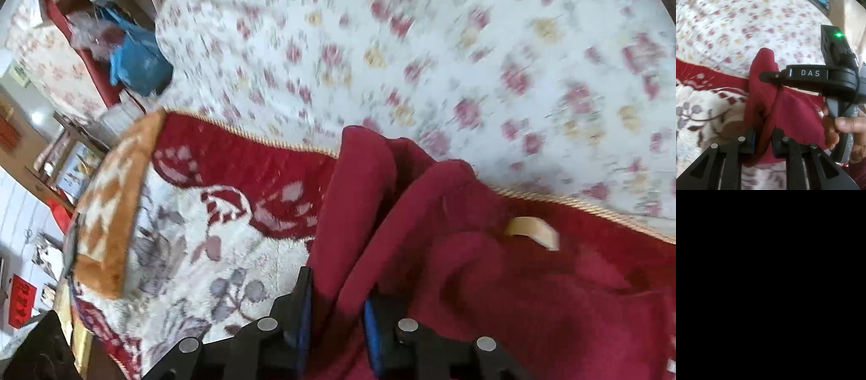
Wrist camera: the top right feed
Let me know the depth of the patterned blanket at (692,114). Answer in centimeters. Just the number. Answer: 13.8
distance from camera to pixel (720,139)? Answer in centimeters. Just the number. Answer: 14.2
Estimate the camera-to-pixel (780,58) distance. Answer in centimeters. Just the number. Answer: 36.2
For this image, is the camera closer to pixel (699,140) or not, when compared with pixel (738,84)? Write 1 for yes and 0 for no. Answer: 1
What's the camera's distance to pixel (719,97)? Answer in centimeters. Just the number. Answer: 21.1
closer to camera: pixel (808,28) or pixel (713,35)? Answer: pixel (713,35)
